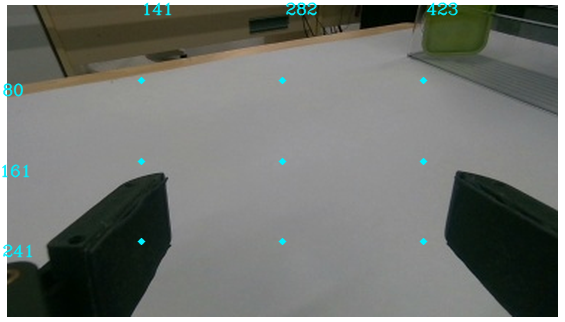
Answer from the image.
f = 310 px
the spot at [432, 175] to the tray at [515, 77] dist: 20.7 cm
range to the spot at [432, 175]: 22.9 cm
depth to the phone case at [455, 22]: 37.0 cm
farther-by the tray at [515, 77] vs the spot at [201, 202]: 13.9 cm
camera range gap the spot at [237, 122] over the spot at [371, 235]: 10.5 cm
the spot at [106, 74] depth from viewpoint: 43.3 cm
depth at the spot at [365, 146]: 25.9 cm
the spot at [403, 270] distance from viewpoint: 16.5 cm
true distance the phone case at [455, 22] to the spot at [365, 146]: 22.8 cm
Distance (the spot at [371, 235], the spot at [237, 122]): 16.2 cm
